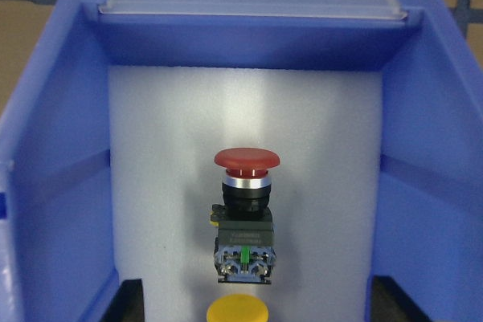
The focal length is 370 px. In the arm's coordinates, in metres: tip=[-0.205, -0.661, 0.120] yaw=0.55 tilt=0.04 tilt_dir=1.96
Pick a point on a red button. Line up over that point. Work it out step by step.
Red button: at (244, 163)
Spot straight below the gripper: (247, 243)
Offset right in the image ≈ 0.000 m
Offset up in the image ≈ 0.047 m
Image right, in the arm's axes = (cos(yaw), sin(yaw)) = (cos(0.55), sin(0.55)) = (0.853, 0.523)
Image up, in the arm's axes = (-sin(yaw), cos(yaw)) = (-0.523, 0.853)
Move = offset right × image right + offset up × image up = 0.000 × (0.853, 0.523) + 0.047 × (-0.523, 0.853) = (-0.025, 0.040) m
Goal = tip + move = (-0.205, -0.661) + (-0.025, 0.040) = (-0.230, -0.621) m
Distance to move = √((-0.025)² + 0.040²) = 0.047 m
Lined up to begin with (within 0.02 m)? 0.047 ≥ 0.02, so no
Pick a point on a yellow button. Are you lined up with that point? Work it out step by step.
Yellow button: at (237, 315)
Spot straight below the gripper: (247, 243)
Offset right in the image ≈ -0.006 m
Offset up in the image ≈ -0.049 m
Image right, in the arm's axes = (cos(yaw), sin(yaw)) = (cos(0.55), sin(0.55)) = (0.853, 0.523)
Image up, in the arm's axes = (-sin(yaw), cos(yaw)) = (-0.523, 0.853)
Move = offset right × image right + offset up × image up = -0.006 × (0.853, 0.523) + (-0.049) × (-0.523, 0.853) = (0.021, -0.045) m
Goal = tip + move = (-0.205, -0.661) + (0.021, -0.045) = (-0.184, -0.706) m
Distance to move = √(0.021² + (-0.045)²) = 0.050 m
Lined up (within 0.02 m)? 0.050 ≥ 0.02, so no
